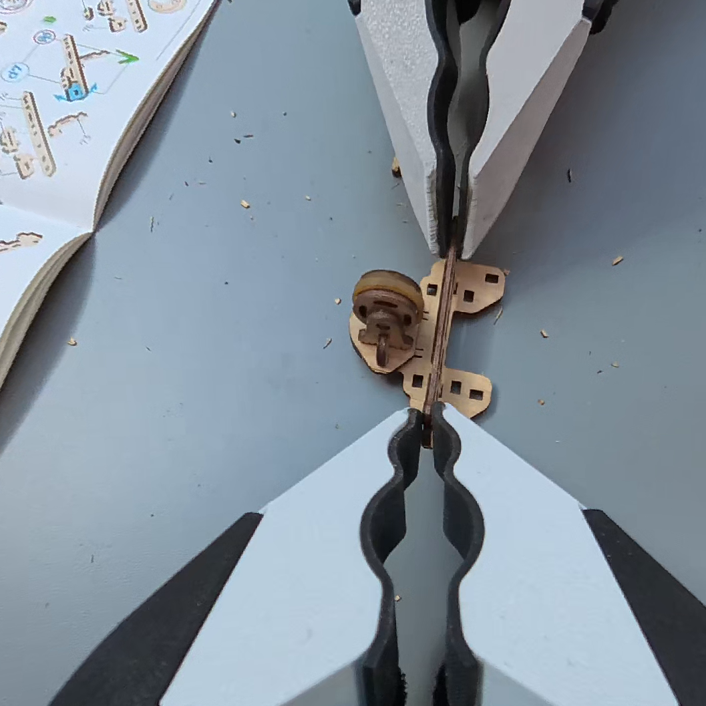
(1) What depth would a depth sensor at the camera report for the spot at pixel (367, 332) in centimetres? No need to be exact.
Solution: 17
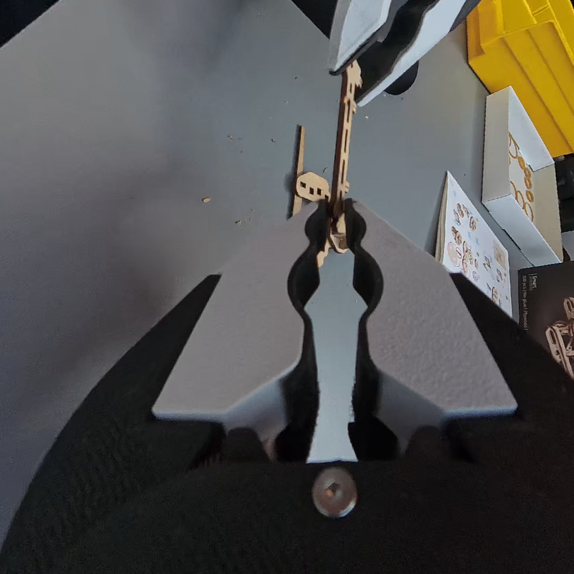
(2) What depth would a depth sensor at the camera report for the spot at pixel (448, 349) in centimetres? No need to be exact.
Solution: 7
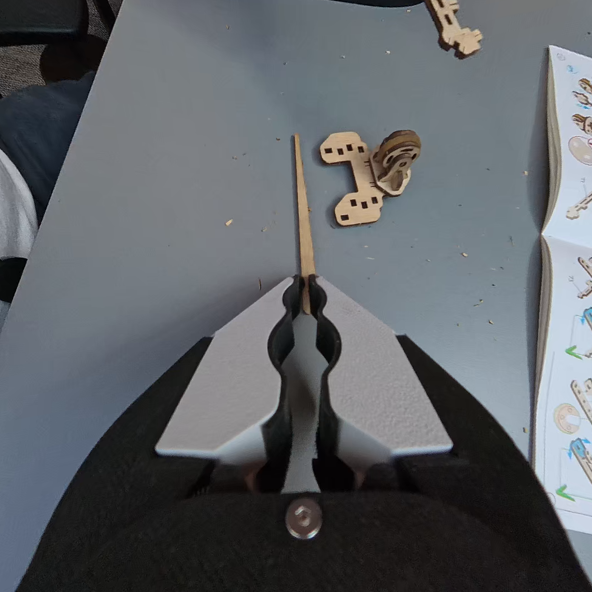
(3) What depth would a depth sensor at the camera report for the spot at pixel (37, 524) in centimetres? No need to be exact.
Solution: 12
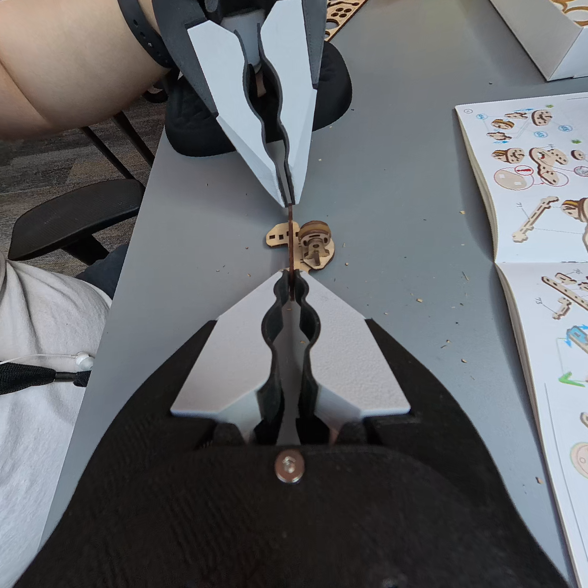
(4) What depth would a depth sensor at the camera report for the spot at pixel (368, 372) in centimetres? No need to be exact.
Solution: 7
